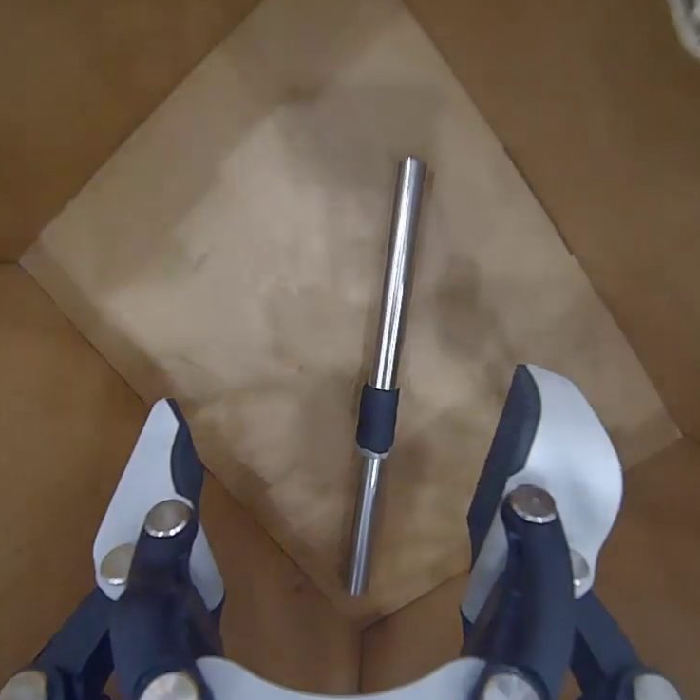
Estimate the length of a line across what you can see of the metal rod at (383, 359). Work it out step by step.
Real span ≈ 22.9 cm
Edge pixels: (357, 594), (407, 156)
Span in the image = √((407 - 357)² + (594 - 156)²) = 441 px
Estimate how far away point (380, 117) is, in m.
0.206
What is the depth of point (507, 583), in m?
0.077
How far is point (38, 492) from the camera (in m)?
0.175
